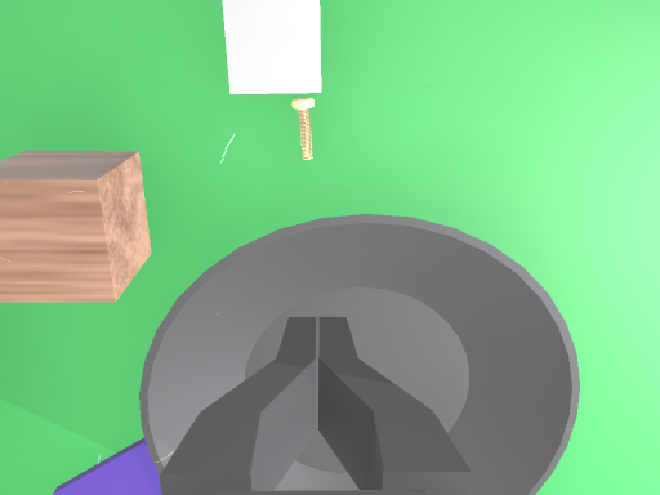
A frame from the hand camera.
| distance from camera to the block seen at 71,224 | 15.1 centimetres |
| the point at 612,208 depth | 19.4 centimetres |
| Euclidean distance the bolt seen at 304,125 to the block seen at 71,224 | 7.8 centimetres |
